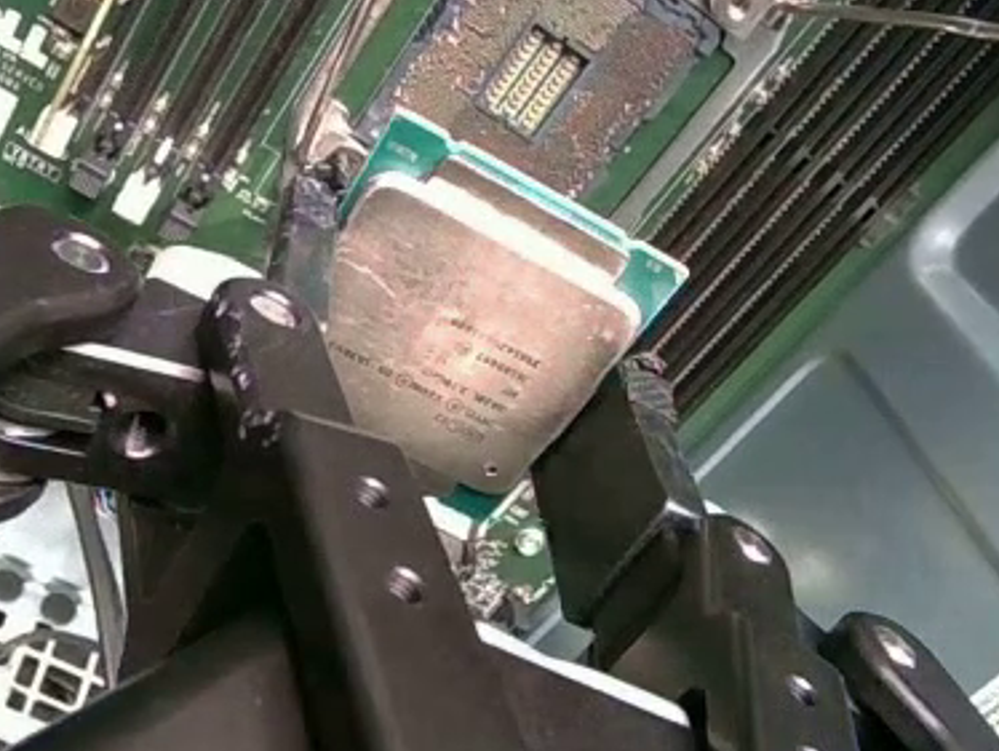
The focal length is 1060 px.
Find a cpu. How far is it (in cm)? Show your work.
Location: (474, 354)
Endpoints: (334, 239), (590, 393)
Apparent size = √((590 - 334)² + (393 - 239)²) = 299 px
Physical size ≈ 4.2 cm
Distance from the camera = focal length · physical size / apparent size = 1060 · 4.2 / 299 = 14.9 cm
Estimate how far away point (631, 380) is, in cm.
14.9
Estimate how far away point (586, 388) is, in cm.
14.8
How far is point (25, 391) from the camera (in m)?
0.101
